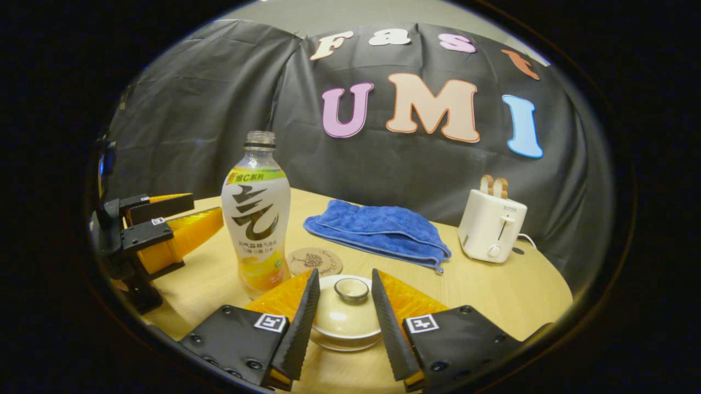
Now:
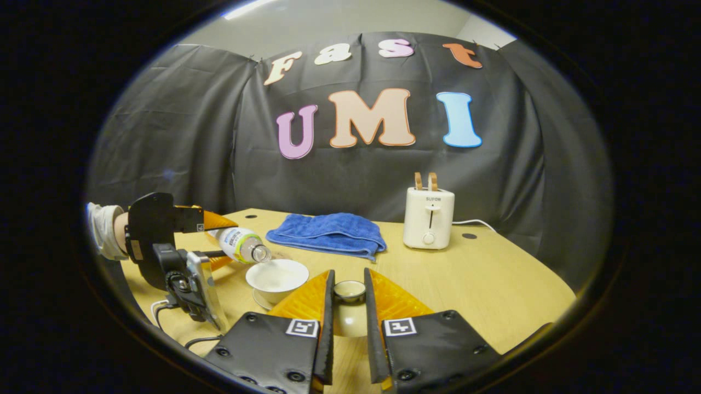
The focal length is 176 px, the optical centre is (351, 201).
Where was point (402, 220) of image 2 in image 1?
[456, 223]
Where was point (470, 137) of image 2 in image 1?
[533, 146]
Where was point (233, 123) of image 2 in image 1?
[273, 94]
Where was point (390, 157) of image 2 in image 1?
[451, 152]
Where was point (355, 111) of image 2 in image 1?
[418, 96]
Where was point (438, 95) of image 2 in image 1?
[504, 97]
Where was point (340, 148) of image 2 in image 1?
[397, 132]
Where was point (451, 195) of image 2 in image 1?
[524, 207]
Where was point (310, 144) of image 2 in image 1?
[361, 124]
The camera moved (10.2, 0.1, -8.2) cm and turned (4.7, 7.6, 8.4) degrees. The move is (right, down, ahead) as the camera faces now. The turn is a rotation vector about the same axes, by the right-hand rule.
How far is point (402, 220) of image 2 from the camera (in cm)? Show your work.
Same point in image 1: (456, 223)
Lens distortion: too large to triangulate
Estimated depth ~ 71.3 cm
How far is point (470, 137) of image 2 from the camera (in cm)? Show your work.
Same point in image 1: (533, 146)
Lens distortion: too large to triangulate
Estimated depth ~ 52.6 cm
